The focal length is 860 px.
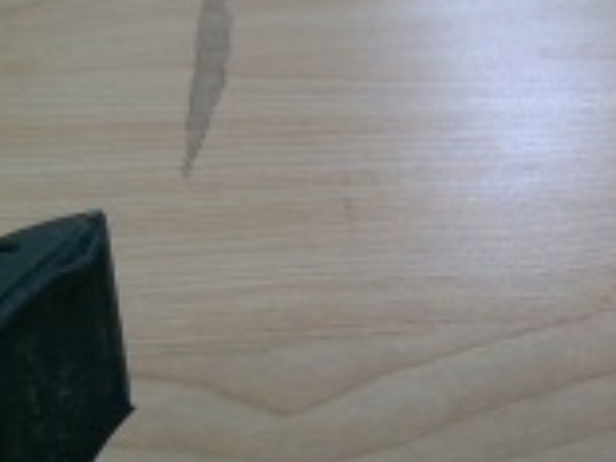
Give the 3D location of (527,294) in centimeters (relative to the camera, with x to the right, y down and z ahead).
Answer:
(4.3, 1.2, 16.3)

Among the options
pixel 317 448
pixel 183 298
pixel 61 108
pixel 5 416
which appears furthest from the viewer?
pixel 61 108

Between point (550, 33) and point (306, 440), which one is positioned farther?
point (550, 33)

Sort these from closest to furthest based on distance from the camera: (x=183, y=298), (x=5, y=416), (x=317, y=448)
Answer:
1. (x=5, y=416)
2. (x=317, y=448)
3. (x=183, y=298)

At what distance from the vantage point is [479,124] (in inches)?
8.04

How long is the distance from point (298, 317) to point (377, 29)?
106 mm

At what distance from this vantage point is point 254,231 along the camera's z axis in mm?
183

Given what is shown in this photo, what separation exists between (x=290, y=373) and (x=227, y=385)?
11mm

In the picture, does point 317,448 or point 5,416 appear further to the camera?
point 317,448

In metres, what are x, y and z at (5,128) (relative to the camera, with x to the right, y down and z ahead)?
(-0.070, -0.024, 0.218)

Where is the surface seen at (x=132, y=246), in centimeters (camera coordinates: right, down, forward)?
(-3.5, 0.3, 18.3)

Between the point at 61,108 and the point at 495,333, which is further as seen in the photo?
the point at 61,108

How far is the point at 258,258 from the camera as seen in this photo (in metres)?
0.177

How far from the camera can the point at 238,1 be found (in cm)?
25.6

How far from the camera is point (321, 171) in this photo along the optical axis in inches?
7.71

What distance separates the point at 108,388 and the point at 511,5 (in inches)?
7.44

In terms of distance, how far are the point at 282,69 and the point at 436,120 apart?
0.149 feet

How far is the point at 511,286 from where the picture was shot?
6.50 inches

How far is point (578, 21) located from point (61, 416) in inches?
7.75

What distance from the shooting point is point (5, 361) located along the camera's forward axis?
75mm

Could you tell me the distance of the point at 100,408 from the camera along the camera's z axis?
92mm

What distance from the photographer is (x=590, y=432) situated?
13.9 cm

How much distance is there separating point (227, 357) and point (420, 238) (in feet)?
0.154
